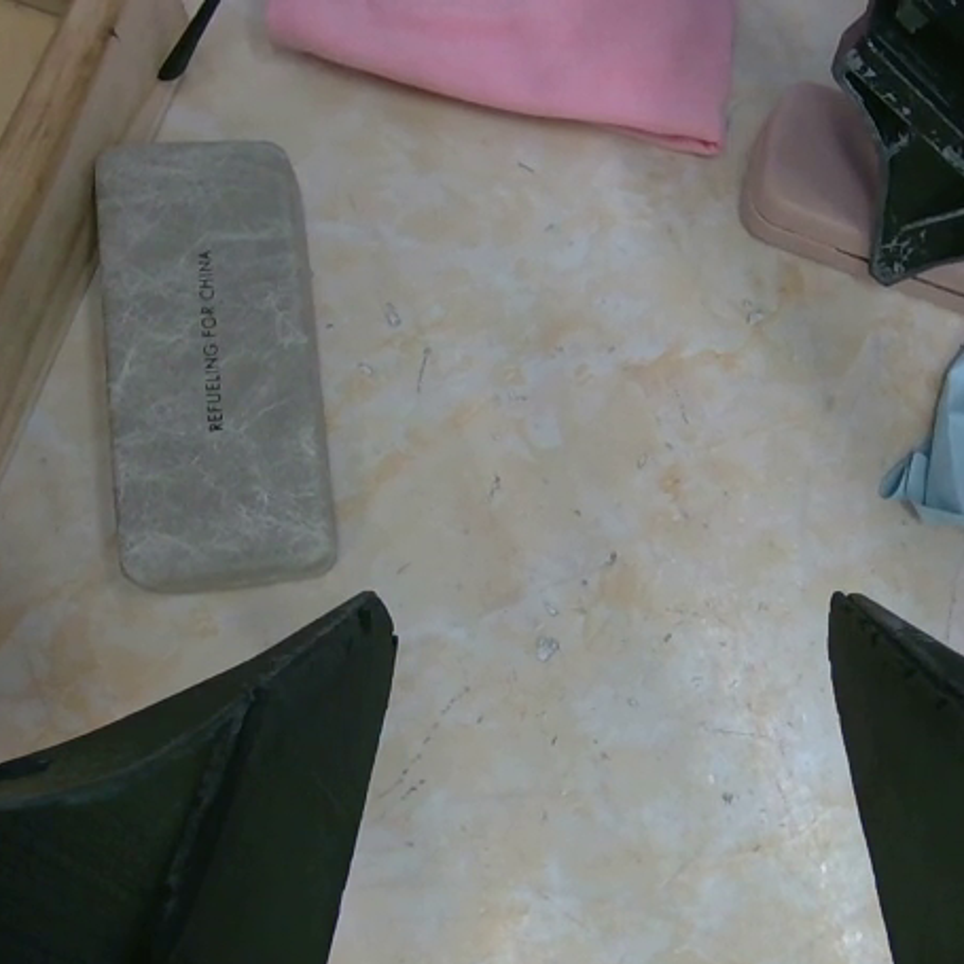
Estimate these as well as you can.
what's the real distance the grey felt case near (206, 287) to the pink cloth near (630, 64)
Round it.
about 20 cm
Length of the grey felt case near (206, 287)? Round it.
about 16 cm
Tell me how wide the grey felt case near (206, 287) is. Round it.
about 7 cm
